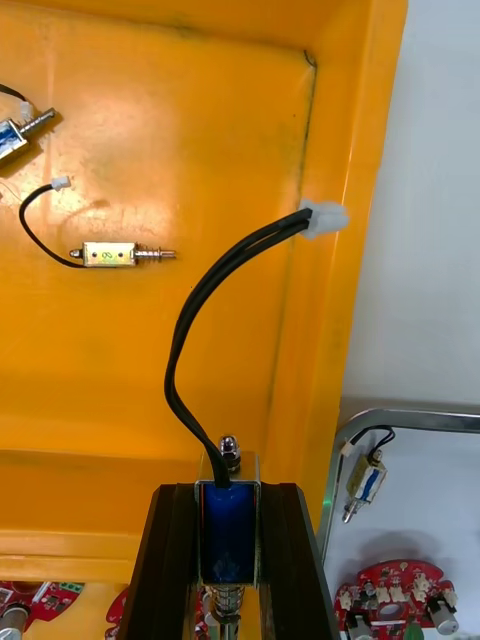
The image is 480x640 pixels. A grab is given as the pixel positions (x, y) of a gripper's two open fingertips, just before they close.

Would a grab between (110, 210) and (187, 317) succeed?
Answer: No

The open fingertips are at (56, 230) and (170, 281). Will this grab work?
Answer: No

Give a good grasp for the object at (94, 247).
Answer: [[76, 296], [119, 212]]

